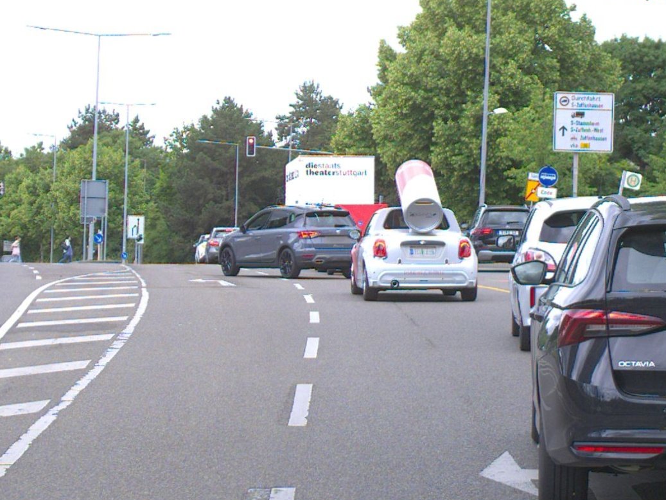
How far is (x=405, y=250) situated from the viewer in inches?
1279

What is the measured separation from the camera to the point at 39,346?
21.5m

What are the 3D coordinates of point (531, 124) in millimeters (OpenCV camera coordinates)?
(6541, -4110, 72477)

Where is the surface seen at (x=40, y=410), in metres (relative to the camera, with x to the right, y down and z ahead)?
(-2.00, 1.09, 14.99)

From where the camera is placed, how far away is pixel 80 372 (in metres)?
18.2

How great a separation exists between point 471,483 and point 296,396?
4800 millimetres

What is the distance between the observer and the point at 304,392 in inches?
643

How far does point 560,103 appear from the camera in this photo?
72.6 m

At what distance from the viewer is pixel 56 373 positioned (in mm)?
18165

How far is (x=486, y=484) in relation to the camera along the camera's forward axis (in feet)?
37.4

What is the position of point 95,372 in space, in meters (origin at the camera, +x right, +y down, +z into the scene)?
(-1.96, 1.00, 18.11)

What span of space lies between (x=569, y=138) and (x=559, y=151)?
6903 millimetres

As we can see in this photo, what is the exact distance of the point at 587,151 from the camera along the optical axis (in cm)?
7119

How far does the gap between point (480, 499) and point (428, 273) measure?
21.7 m

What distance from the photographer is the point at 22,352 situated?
20.5 m
